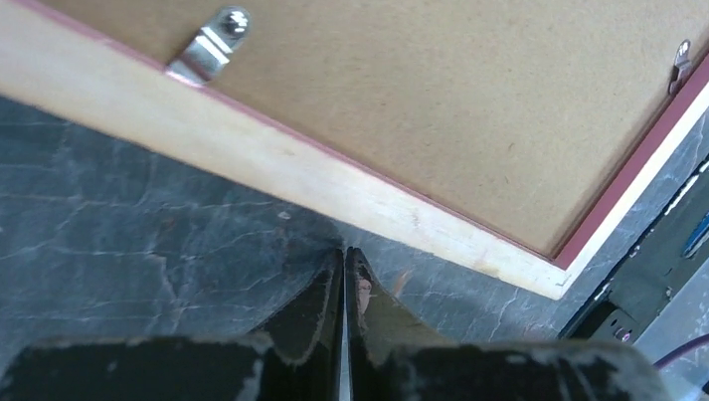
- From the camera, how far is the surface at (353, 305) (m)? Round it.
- Depth: 0.09 m.
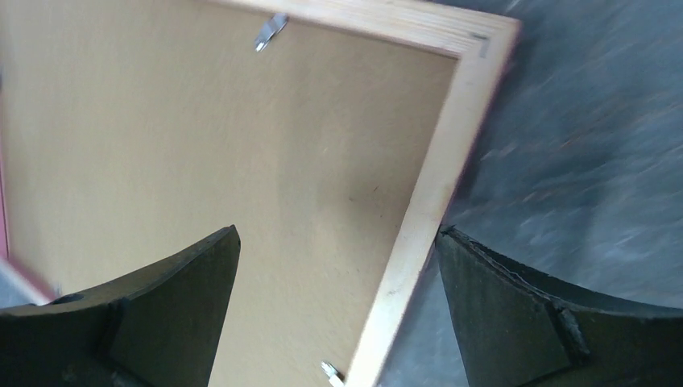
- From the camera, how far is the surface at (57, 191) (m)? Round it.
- Depth: 0.31 m.
